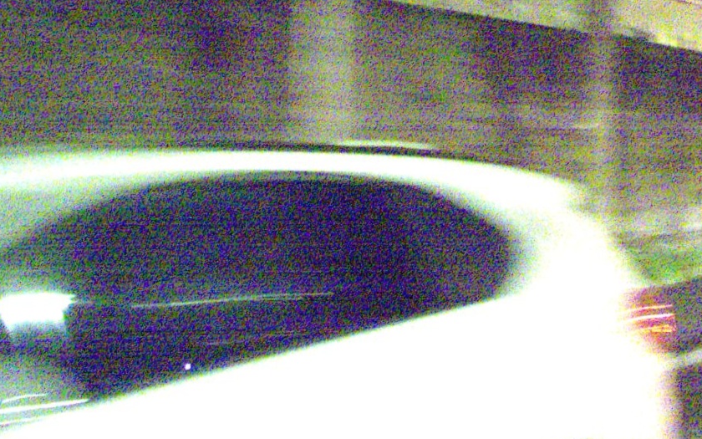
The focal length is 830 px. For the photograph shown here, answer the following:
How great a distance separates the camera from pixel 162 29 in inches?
231

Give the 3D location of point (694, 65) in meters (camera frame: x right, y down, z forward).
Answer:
(4.38, -1.88, 10.30)

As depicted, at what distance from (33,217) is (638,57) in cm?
883

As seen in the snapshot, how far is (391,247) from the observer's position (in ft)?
12.4

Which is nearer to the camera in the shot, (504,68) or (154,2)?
(154,2)

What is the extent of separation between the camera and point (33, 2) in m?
5.33

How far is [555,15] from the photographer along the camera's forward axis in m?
8.70

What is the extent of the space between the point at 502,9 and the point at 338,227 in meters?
5.58

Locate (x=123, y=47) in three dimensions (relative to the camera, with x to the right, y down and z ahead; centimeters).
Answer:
(-156, -114, 569)

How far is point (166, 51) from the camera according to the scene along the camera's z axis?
5.90 metres

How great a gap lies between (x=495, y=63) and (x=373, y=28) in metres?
1.54

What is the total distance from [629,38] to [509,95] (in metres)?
2.23

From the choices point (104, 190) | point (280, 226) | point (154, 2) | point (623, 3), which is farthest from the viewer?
point (623, 3)

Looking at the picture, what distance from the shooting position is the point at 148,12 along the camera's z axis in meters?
5.79

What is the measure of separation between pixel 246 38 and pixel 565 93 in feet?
12.7

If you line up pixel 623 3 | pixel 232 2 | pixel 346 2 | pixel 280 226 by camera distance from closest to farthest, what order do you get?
1. pixel 280 226
2. pixel 232 2
3. pixel 346 2
4. pixel 623 3

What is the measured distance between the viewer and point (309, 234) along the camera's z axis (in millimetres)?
3154

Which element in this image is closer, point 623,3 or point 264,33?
point 264,33

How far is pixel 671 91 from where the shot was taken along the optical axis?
9907 millimetres

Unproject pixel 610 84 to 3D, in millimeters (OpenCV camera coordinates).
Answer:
(2913, -1459, 9139)

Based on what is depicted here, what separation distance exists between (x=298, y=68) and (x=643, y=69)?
486cm

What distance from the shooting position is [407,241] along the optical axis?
371 cm

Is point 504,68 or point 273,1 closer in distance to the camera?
point 273,1
